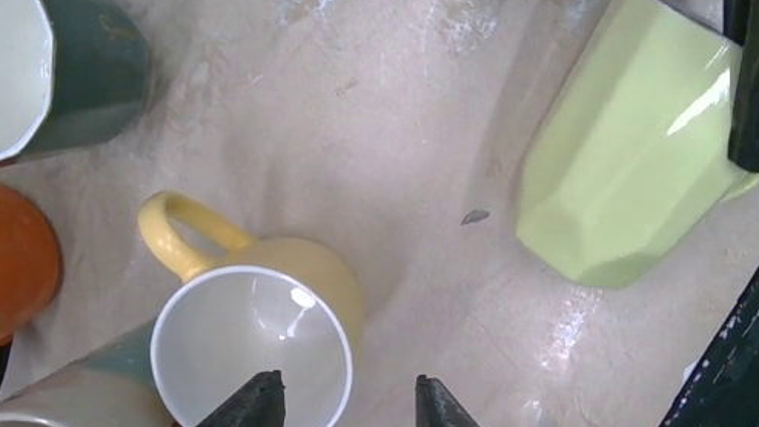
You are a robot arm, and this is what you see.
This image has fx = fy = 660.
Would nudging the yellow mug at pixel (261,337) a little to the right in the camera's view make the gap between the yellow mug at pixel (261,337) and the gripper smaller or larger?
smaller
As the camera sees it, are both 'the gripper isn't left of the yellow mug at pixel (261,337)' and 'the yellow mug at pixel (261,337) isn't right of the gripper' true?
yes
